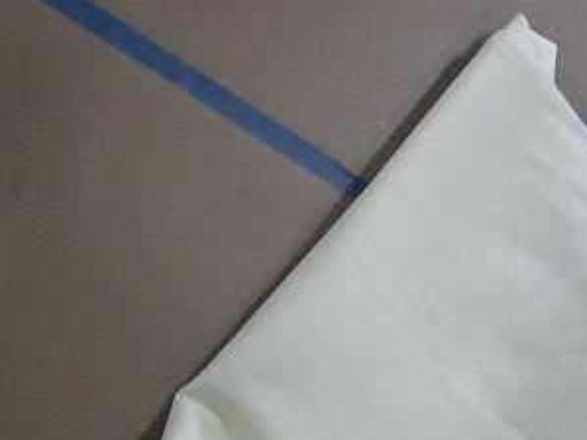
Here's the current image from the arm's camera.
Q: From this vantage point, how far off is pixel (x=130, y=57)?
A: It's about 0.324 m away.
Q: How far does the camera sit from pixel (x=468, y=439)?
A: Close to 0.338 m.
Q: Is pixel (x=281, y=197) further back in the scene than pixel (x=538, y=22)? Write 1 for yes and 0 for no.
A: 0
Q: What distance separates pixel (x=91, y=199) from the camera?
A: Looks like 0.309 m.
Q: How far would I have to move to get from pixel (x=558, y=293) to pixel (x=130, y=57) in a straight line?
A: That's roughly 0.191 m.
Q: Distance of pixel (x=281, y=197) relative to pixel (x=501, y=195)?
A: 0.094 m or so.
